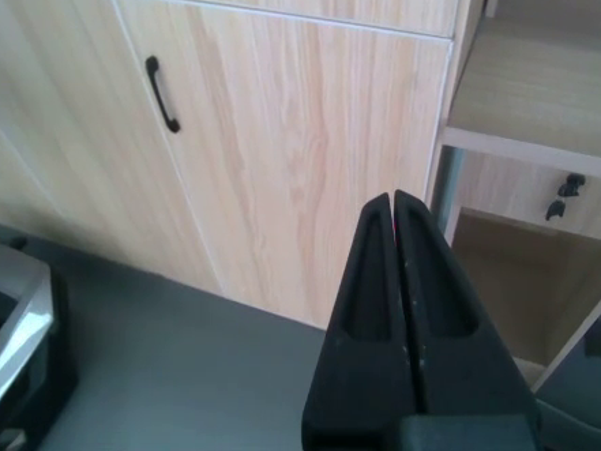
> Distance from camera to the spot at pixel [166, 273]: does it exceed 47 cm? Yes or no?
Yes.
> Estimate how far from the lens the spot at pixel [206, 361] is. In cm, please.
101.6 cm.
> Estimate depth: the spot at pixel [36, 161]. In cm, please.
92.5 cm.
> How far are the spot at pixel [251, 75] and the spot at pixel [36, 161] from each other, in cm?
57.8 cm.
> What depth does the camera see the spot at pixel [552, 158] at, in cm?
48.6 cm.
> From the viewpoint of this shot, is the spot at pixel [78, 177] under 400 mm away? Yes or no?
No.
